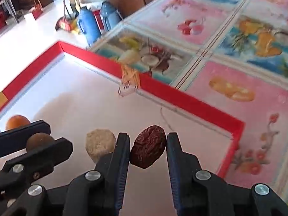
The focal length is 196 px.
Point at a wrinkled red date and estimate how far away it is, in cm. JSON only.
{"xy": [148, 152], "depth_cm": 11.1}
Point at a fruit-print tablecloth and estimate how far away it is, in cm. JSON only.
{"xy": [261, 76], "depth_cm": 20.2}
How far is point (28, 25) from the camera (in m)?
2.485
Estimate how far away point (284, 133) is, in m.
0.151
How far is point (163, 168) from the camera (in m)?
0.150
